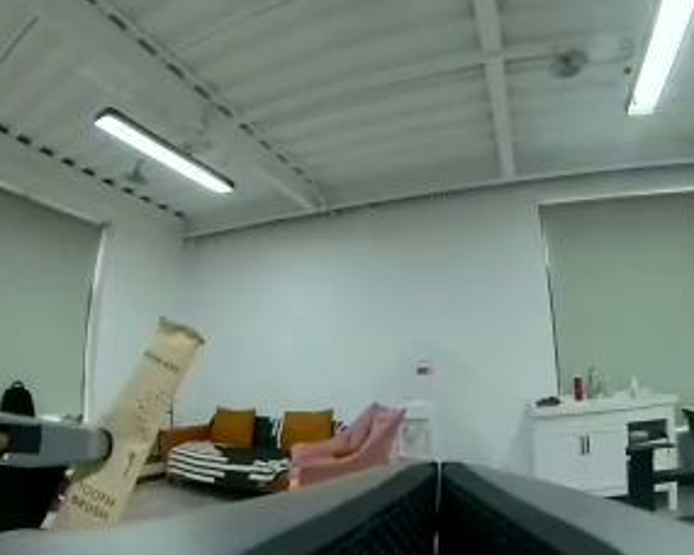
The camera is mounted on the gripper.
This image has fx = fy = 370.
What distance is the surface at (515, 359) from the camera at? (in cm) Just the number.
264.2
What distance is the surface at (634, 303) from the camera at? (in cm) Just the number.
236.1
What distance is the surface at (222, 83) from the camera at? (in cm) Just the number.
224.2
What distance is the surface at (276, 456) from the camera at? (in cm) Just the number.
293.4
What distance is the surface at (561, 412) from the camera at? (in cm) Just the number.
199.9
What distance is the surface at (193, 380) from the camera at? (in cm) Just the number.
402.4
